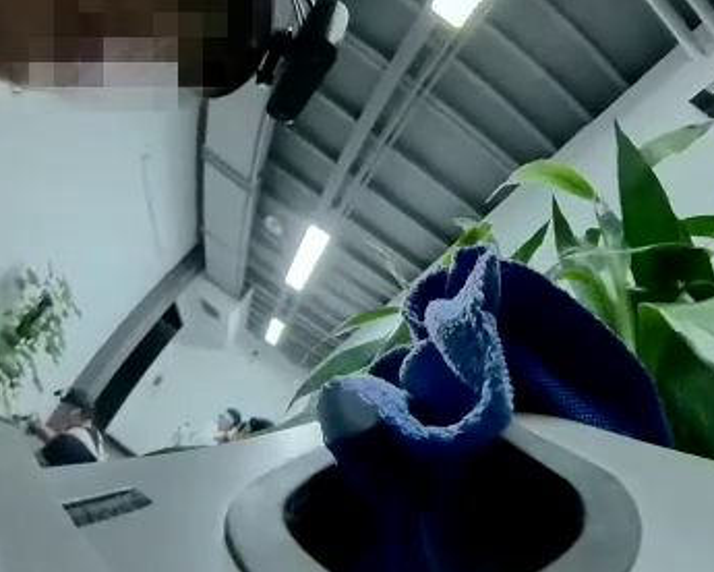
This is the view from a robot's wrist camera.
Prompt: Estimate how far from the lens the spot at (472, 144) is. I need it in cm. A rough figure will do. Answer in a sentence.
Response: Seen from the camera, the spot at (472, 144) lies at a depth of 192 centimetres.

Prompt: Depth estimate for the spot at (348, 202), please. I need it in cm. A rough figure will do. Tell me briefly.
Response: The depth of the spot at (348, 202) is 284 centimetres.

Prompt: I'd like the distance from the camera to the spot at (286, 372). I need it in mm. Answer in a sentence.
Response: Seen from the camera, the spot at (286, 372) lies at a depth of 6150 millimetres.

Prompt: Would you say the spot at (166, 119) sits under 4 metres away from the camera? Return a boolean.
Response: True

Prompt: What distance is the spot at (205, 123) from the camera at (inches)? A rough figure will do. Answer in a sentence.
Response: The camera is separated from the spot at (205, 123) by 120 inches.

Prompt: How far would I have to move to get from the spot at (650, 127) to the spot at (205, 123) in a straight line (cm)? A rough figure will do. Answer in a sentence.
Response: From the spot at (650, 127) to the spot at (205, 123) it is 375 centimetres.

